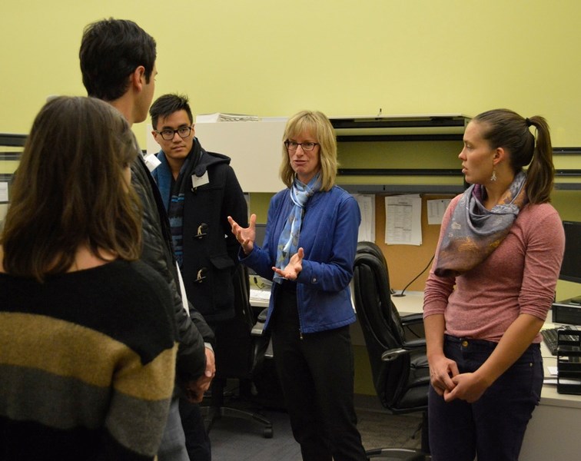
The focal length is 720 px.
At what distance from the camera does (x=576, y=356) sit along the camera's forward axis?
7.17 feet

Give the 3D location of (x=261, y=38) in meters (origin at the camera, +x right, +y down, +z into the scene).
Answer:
(-0.17, -1.11, 4.15)

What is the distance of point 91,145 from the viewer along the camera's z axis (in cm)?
106

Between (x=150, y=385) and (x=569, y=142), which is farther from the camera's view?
(x=569, y=142)

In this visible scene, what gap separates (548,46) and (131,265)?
308 centimetres

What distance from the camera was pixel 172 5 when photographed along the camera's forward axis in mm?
4367

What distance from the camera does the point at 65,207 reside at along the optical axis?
1.04 metres

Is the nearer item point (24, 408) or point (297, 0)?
point (24, 408)

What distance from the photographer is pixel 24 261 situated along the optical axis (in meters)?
1.05

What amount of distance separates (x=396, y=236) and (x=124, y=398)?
300 centimetres

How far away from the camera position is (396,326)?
280 cm

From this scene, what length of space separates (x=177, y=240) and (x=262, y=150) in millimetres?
1185

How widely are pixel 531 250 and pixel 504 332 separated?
0.21 m

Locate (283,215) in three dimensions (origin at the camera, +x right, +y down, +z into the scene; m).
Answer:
(-0.02, -0.05, 2.51)

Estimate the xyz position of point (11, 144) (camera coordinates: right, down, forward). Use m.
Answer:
(-0.97, -0.30, 2.50)

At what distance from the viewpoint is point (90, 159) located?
41.5 inches

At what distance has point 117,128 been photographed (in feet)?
3.59

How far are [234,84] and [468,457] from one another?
2886mm

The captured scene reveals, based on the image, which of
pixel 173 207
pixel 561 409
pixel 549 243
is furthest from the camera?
pixel 173 207

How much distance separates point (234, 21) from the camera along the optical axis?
13.8ft

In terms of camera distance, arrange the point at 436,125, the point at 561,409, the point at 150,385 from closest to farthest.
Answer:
the point at 150,385
the point at 561,409
the point at 436,125

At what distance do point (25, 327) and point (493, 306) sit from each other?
3.93 ft
